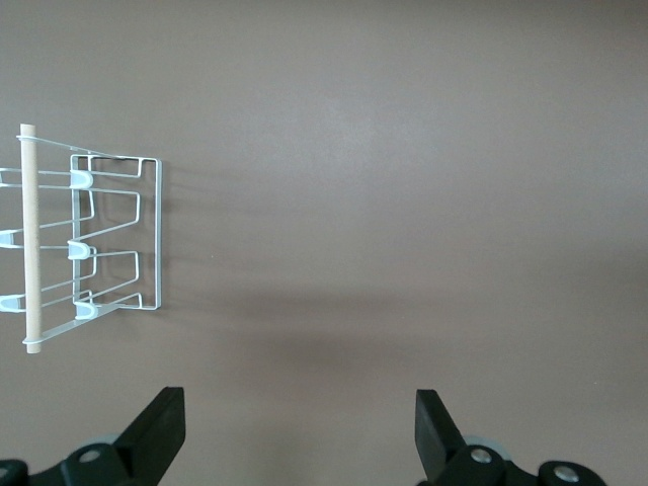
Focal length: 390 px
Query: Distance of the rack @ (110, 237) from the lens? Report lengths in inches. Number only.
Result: 23.5
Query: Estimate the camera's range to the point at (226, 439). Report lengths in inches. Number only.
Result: 24.9
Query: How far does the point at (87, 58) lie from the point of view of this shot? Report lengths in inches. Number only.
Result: 22.3
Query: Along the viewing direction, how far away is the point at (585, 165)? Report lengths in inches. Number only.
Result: 21.8
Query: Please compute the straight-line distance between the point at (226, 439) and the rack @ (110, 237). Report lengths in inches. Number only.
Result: 14.5
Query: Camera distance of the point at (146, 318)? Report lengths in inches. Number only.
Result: 24.1
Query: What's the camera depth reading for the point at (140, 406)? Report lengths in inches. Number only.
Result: 24.8
